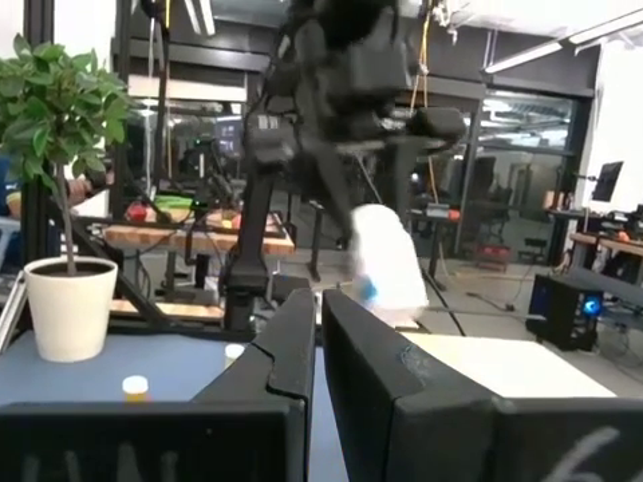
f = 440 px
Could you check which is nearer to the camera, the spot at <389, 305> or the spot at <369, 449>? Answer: spot at <369, 449>
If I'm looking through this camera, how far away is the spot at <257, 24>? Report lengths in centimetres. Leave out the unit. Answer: 416
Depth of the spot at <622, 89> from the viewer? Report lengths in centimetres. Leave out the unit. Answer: 430
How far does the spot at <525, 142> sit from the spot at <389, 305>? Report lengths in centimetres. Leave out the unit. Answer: 503
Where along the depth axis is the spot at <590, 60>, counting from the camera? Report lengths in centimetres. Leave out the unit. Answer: 468
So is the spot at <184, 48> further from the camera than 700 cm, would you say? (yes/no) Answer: No
